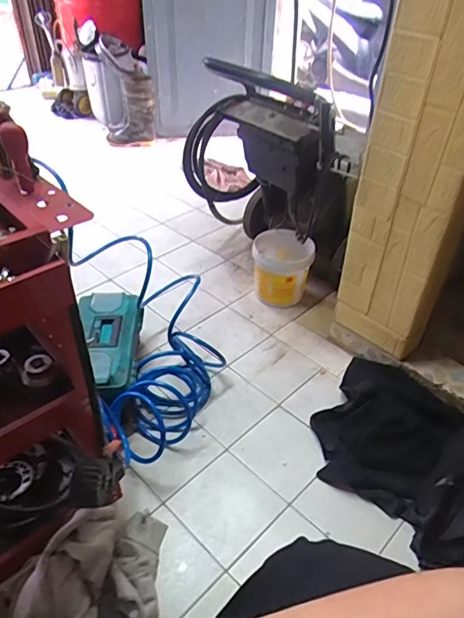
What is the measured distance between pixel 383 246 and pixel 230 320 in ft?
1.913

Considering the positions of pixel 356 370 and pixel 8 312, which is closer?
pixel 8 312

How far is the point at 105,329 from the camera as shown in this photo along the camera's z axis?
1270mm

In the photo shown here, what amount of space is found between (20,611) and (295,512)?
0.575 meters

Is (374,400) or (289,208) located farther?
(289,208)

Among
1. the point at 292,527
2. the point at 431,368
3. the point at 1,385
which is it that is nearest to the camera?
the point at 1,385

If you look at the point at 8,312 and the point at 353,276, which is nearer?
the point at 8,312

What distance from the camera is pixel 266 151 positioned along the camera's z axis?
148.3 cm

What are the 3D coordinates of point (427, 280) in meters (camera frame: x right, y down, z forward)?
(0.522, -0.076, 1.254)

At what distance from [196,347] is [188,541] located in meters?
0.540

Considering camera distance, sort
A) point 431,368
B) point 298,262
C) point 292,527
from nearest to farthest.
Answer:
point 292,527, point 431,368, point 298,262

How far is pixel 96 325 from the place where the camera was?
4.206 ft

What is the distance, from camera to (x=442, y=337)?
1532 mm

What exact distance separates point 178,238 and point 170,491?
52.24 inches

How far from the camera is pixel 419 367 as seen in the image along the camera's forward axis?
136.7 centimetres

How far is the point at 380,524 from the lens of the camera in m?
1.052

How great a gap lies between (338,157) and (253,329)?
1.993 feet

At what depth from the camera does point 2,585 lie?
0.879 m

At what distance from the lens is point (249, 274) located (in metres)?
1.828

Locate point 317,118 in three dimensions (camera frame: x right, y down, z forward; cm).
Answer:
(23.6, -52.3, 128.8)

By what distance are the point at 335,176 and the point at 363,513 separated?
0.935 m

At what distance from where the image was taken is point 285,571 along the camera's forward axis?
477 millimetres

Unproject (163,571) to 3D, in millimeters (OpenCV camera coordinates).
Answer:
(-141, 537, 960)
